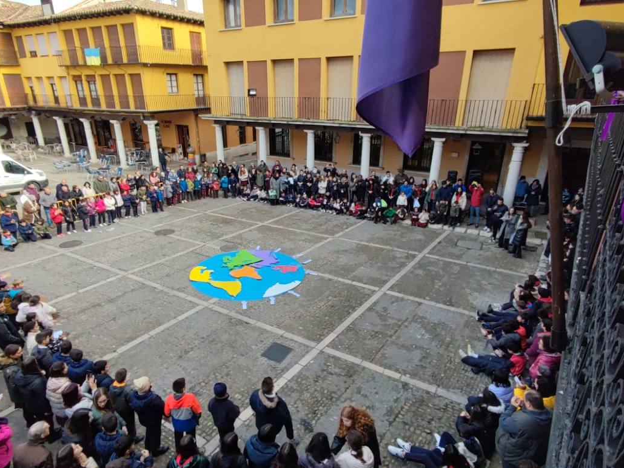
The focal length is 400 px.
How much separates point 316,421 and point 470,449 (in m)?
2.31

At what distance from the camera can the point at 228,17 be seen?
21731mm

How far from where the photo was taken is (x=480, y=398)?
6.07 meters

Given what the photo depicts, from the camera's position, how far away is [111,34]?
26843 mm

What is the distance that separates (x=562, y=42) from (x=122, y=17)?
2536 centimetres

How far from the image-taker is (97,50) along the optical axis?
27.2m

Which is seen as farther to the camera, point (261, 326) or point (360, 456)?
point (261, 326)

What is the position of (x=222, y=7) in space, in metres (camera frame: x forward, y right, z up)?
(21.52, -4.95, 12.39)

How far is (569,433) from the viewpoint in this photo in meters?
2.98

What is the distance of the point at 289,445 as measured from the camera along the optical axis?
4.32 metres

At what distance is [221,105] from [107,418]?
21254mm

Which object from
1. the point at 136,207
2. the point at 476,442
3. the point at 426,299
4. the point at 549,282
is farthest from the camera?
the point at 136,207

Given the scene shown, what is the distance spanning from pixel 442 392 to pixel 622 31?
5.97 m

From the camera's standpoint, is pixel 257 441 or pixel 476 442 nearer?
pixel 257 441

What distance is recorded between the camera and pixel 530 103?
1578 centimetres

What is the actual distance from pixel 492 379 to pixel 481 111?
12.8m

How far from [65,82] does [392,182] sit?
94.3 ft

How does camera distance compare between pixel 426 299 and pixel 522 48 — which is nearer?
pixel 426 299

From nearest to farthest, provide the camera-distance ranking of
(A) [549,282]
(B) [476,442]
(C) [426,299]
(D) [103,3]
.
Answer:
(B) [476,442], (A) [549,282], (C) [426,299], (D) [103,3]

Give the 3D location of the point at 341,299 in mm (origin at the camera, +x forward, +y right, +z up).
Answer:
(10523, 754, -1709)

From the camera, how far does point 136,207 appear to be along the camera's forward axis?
1740 centimetres

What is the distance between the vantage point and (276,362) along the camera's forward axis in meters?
8.01

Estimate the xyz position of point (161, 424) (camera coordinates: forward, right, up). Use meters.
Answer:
(6.04, -2.34, -2.95)
